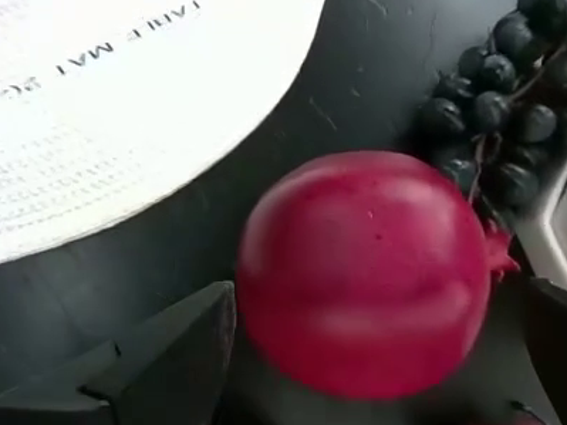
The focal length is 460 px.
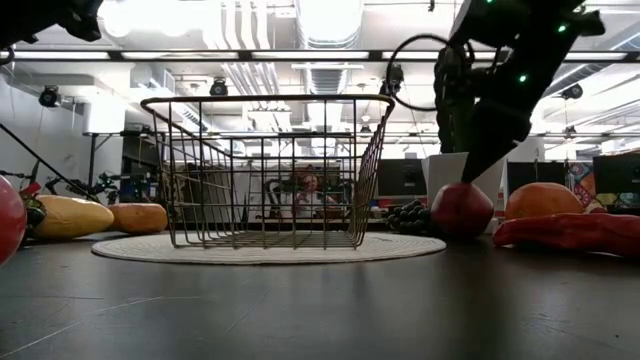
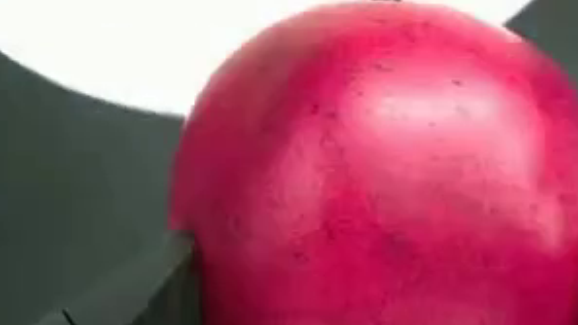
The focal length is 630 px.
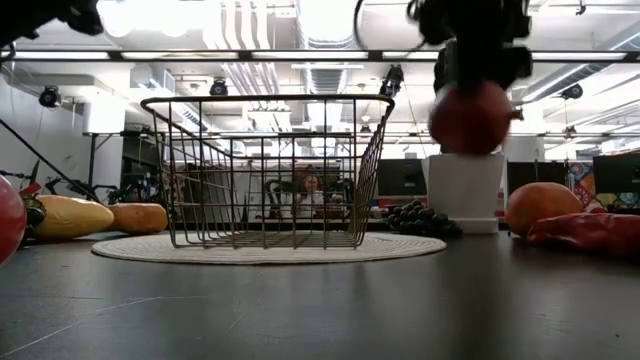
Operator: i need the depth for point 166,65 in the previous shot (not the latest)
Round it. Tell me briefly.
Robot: The camera is 0.26 m from point 166,65 in the previous shot (not the latest).
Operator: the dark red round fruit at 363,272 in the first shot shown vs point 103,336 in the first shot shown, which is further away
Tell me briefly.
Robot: Looks like point 103,336 in the first shot shown.
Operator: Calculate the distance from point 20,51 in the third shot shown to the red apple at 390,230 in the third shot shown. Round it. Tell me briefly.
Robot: About 0.24 m.
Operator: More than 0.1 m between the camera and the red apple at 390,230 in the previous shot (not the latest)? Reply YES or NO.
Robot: NO
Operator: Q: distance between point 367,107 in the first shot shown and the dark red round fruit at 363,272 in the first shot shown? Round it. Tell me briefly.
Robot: 0.12 m or so.
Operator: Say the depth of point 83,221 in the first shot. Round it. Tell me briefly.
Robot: 0.18 m from the camera.
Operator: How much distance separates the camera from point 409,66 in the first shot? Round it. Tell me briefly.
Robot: The camera is 0.22 m from point 409,66 in the first shot.
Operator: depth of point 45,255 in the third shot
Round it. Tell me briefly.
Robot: Roughly 0.29 m.
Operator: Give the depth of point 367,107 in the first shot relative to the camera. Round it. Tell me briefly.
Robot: 0.21 m, roughly.
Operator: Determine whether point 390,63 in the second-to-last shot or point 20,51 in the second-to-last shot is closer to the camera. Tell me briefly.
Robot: It looks like point 390,63 in the second-to-last shot is nearer.
